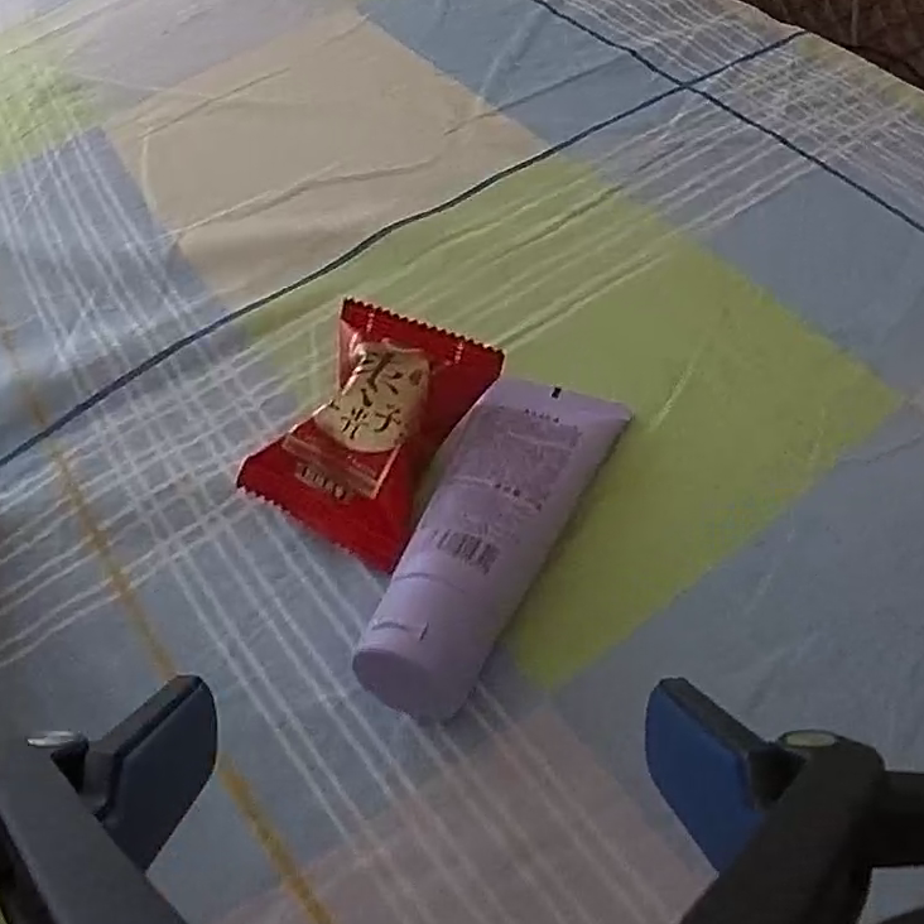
To swap the red snack packet seen at (x=342, y=472) and the purple tube seen at (x=525, y=450), which way should someone at the camera slide the purple tube seen at (x=525, y=450), left or right? -> left
Spin the picture a full turn in its own plane. Which side of the purple tube seen at (x=525, y=450) is the red snack packet seen at (x=342, y=472) on then, right or left? -> left
